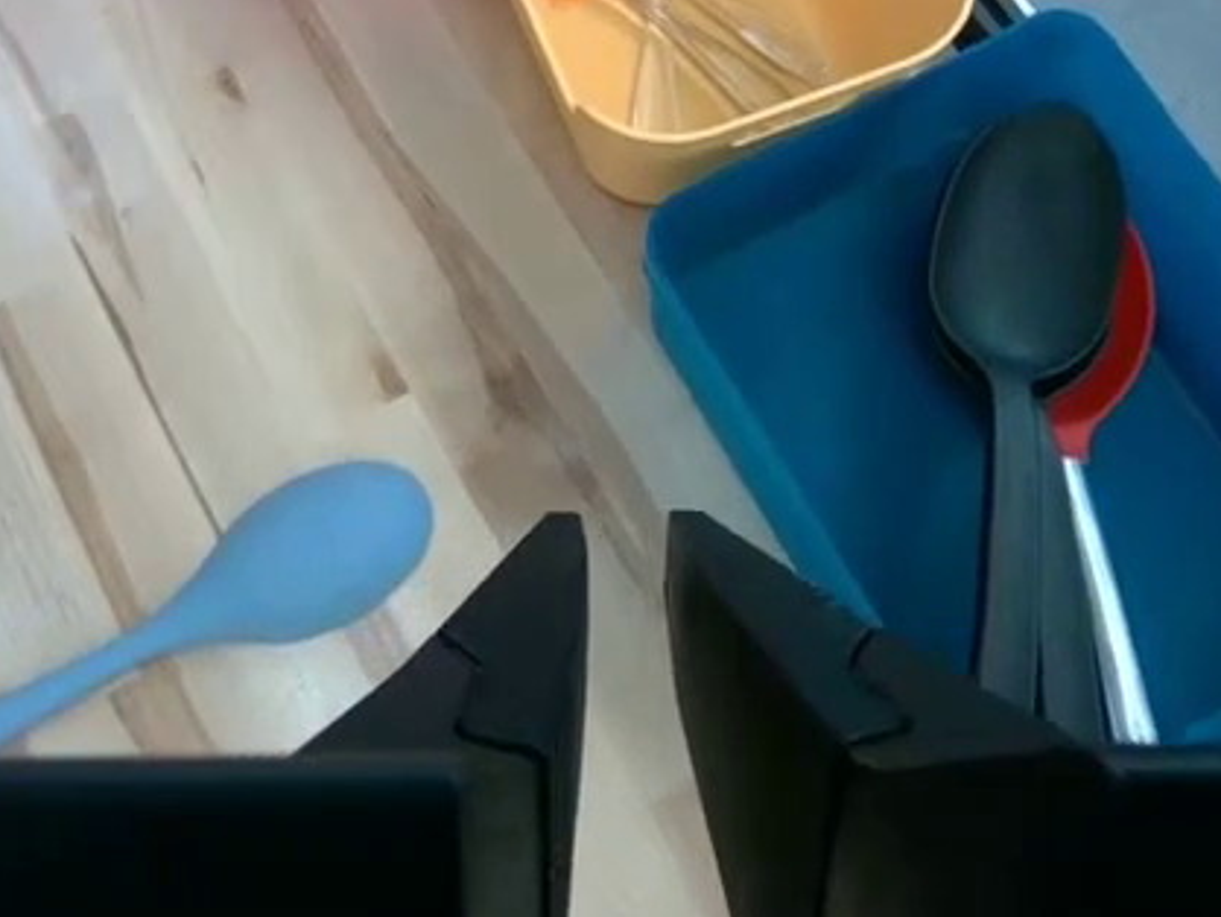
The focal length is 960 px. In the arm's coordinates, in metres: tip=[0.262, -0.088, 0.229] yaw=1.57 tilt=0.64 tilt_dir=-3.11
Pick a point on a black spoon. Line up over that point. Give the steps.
Black spoon: at (1023, 229)
Where the gripper would land: (598, 641)
Error right in the image ≈ 0.153 m
Error up in the image ≈ 0.140 m
Image right, in the arm's axes = (cos(yaw), sin(yaw)) = (cos(1.57), sin(1.57)) = (0.001, 1.000)
Image up, in the arm's axes = (-sin(yaw), cos(yaw)) = (-1.000, 0.001)
Move = error right × image right + error up × image up = 0.153 × (0.001, 1.000) + 0.140 × (-1.000, 0.001) = (-0.140, 0.153) m
Goal = tip + move = (0.262, -0.088) + (-0.140, 0.153) = (0.122, 0.065) m
Distance to move = √((-0.140)² + 0.153²) = 0.207 m
Lined up before the move (within 0.02 m)? 0.207 ≥ 0.02, so no
